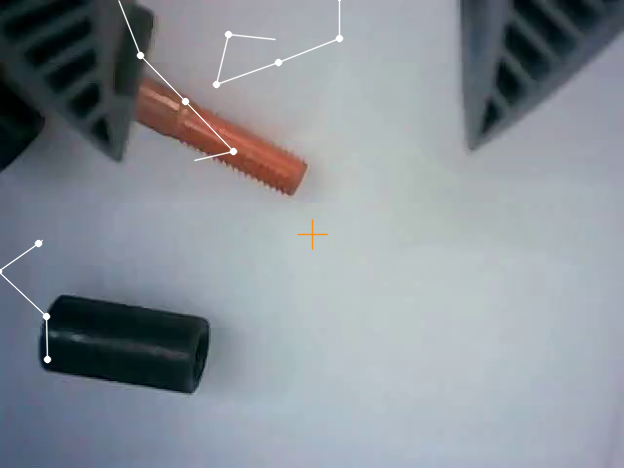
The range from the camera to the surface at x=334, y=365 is 18.3 cm.
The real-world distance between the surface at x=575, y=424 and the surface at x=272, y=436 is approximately 12.6 cm.
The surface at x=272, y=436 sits 18.0 cm from the camera.
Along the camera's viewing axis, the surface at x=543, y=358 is 18.4 cm out.
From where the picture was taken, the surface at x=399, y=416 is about 18.2 cm away.
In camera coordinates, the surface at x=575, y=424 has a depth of 18.4 cm.
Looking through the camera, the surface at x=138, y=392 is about 18.0 cm away.
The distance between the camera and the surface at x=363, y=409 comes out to 18.2 cm.
